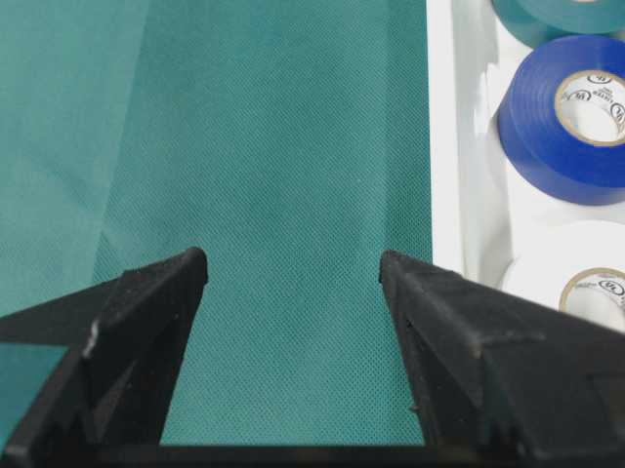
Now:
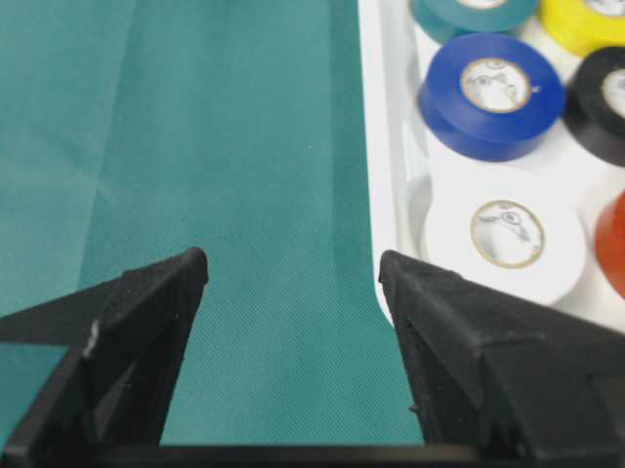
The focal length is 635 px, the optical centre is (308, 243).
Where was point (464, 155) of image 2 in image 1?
[550, 195]
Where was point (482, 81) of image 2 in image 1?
[581, 96]
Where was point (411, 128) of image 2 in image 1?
[487, 158]
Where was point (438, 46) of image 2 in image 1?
[527, 50]
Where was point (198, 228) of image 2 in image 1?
[219, 285]
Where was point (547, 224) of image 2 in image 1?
out of view
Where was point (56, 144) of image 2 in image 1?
[55, 174]
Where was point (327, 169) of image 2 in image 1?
[379, 210]
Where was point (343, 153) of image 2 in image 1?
[399, 189]
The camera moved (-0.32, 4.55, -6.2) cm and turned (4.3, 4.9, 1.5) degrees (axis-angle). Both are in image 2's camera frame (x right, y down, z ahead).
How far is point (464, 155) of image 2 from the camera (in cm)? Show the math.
Same point in image 1: (550, 195)
Lens distortion: small
Without the rotation = (550, 195) rotated by (-4.3, -4.9, -1.5) degrees = (488, 238)
Disparity in y = 238 - 155 = 83 px
Pixels from centre = 238 - 243 = -5 px
Depth = (focal length * move down - pixels from centre * move ahead) / disparity = (635 * 4.55 - (-5) * (-6.2)) / 83 = (2889.25 - 31) / 83 = 2858.25 / 83 = 34.4 cm
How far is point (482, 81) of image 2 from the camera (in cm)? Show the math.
Same point in image 1: (581, 96)
Lens distortion: small
Without the rotation = (581, 96) rotated by (-4.3, -4.9, -1.5) degrees = (512, 143)
Disparity in y = 143 - 81 = 62 px
Pixels from centre = 143 - 243 = -100 px
Depth = (focal length * move down - pixels from centre * move ahead) / disparity = (635 * 4.55 - (-100) * (-6.2)) / 62 = (2889.25 - 620) / 62 = 2269.25 / 62 = 36.6 cm
